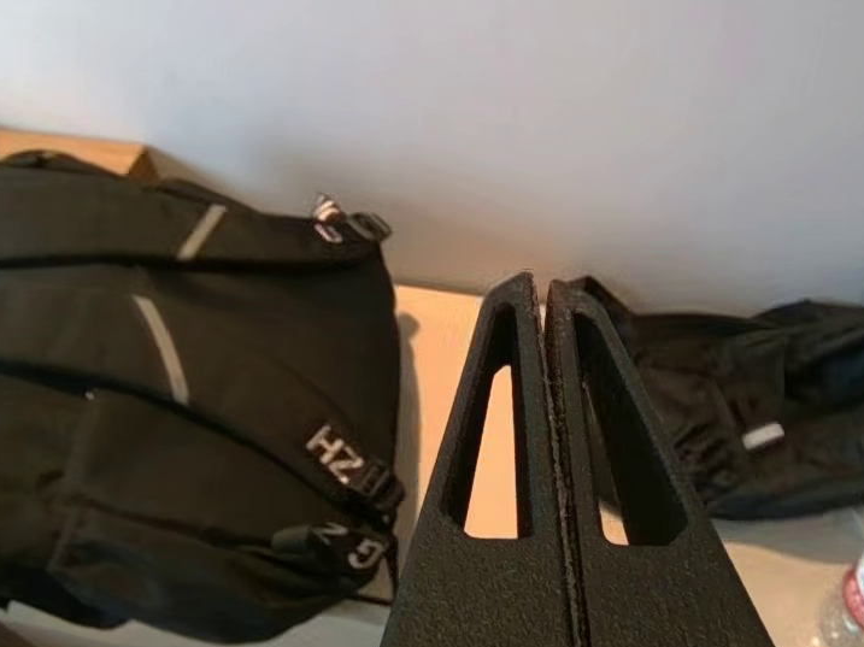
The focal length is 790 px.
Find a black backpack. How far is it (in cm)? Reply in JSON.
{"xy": [56, 390], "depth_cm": 48.1}
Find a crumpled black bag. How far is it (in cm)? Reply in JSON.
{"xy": [862, 404], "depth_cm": 61.4}
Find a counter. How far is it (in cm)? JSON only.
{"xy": [440, 323], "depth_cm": 80.4}
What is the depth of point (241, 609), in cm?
48.7
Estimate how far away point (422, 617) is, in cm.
7.5
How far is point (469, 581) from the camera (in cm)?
7.9
